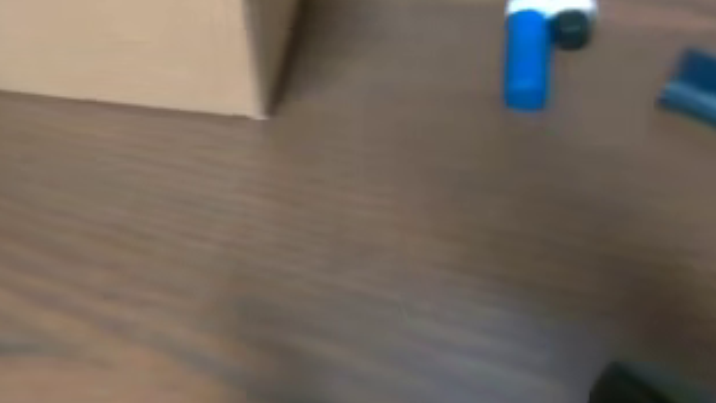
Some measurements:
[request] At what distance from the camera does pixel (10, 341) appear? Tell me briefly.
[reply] The camera sees pixel (10, 341) at a depth of 22.0cm.
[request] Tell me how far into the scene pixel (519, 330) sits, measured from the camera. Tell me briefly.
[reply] Pixel (519, 330) has a depth from the camera of 23.1cm.
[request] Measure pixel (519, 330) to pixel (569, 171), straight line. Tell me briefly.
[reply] The direct distance between pixel (519, 330) and pixel (569, 171) works out to 6.3cm.
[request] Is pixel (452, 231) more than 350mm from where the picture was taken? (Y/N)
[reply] N
